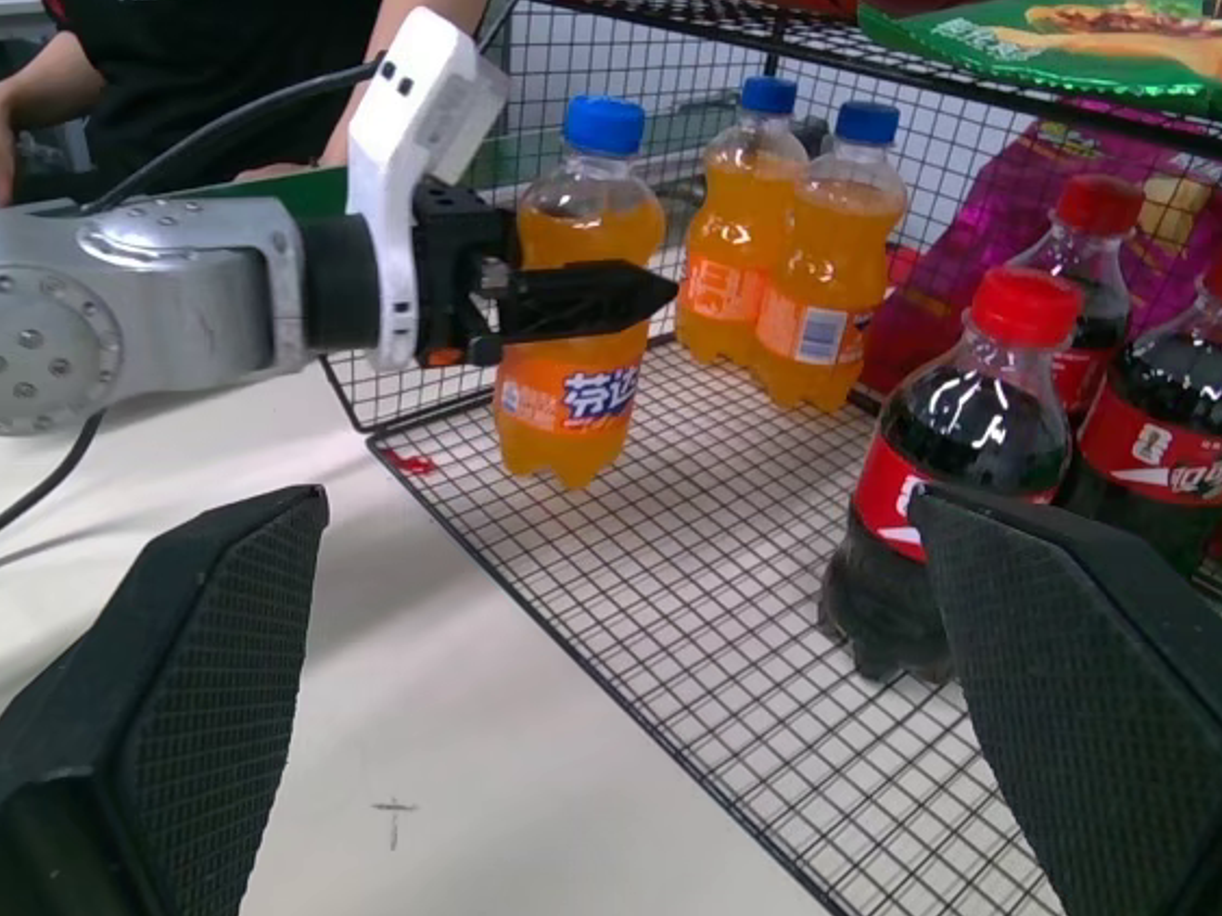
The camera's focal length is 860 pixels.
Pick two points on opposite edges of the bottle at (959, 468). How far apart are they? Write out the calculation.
Physical span ≈ 15.6 cm
Edges: (864, 676), (1049, 276)
Span in pixels = √((1049 - 864)² + (676 - 276)²) = 441 px
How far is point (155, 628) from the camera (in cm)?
6.7
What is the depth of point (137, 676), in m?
0.062
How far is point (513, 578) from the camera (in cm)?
36.3
